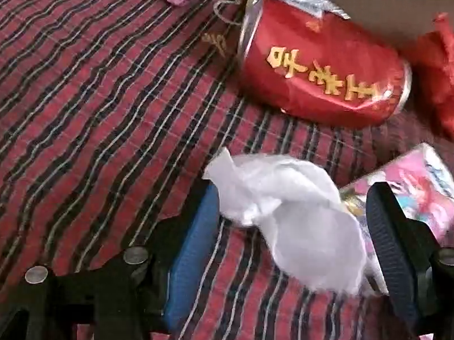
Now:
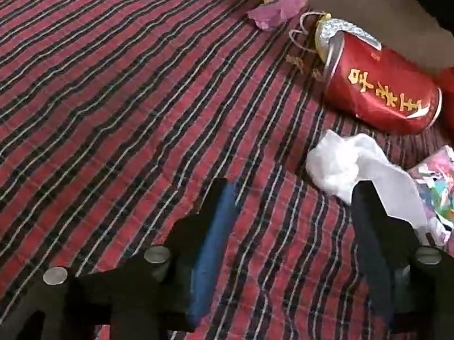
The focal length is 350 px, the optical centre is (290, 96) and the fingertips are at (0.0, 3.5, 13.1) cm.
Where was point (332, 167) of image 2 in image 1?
[232, 200]
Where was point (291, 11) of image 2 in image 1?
out of view
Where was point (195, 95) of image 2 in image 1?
[65, 103]
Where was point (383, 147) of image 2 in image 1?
[327, 150]
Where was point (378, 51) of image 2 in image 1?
[317, 19]
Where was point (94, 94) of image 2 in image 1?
out of view
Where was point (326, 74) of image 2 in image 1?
[241, 56]
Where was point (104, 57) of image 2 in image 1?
out of view
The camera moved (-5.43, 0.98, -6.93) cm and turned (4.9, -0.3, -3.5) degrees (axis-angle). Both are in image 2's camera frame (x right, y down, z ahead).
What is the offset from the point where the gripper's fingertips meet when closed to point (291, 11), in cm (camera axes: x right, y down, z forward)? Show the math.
Match in image 1: out of view, so can't triangulate
Depth ≈ 30.9 cm
Right of the camera ≈ 0.1 cm
Down from the camera ≈ -7.7 cm
From the fingertips = (right, down, depth) - fingertips = (0.1, -7.7, 30.9) - (0.0, 3.5, 13.1) = (0.1, -11.2, 17.8) cm
Would the fingertips close on that exact spot? no
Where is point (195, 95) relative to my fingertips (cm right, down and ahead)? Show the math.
Match in image 1: (65, 103)
Lens distortion: too large to triangulate
Depth ≈ 22.3 cm
Right of the camera ≈ -6.2 cm
Down from the camera ≈ -0.1 cm
From the fingertips = (right, down, depth) - fingertips = (-6.2, -0.1, 22.3) - (0.0, 3.5, 13.1) = (-6.2, -3.6, 9.2) cm
Would the fingertips close on that exact spot? no
